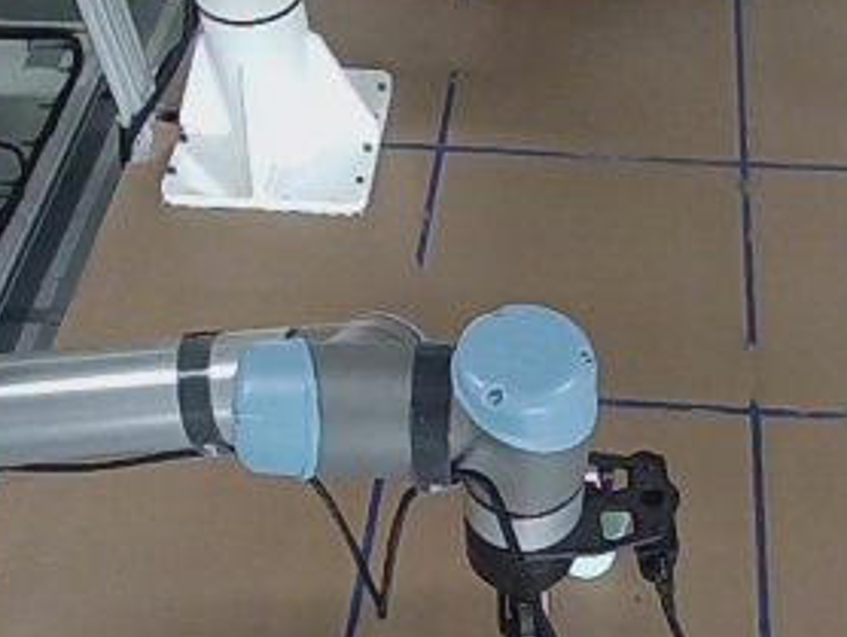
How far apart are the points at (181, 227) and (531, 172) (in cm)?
44.6
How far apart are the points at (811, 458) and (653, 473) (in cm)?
52.5
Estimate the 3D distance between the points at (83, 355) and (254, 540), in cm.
44.8
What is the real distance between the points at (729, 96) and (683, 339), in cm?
44.8
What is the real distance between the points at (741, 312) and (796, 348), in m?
0.080
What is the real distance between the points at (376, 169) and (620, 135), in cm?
32.7
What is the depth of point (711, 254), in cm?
137.3
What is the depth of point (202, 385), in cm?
71.2
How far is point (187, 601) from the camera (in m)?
1.104
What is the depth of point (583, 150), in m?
1.477
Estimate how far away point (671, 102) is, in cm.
153.8
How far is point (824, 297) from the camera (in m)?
1.334
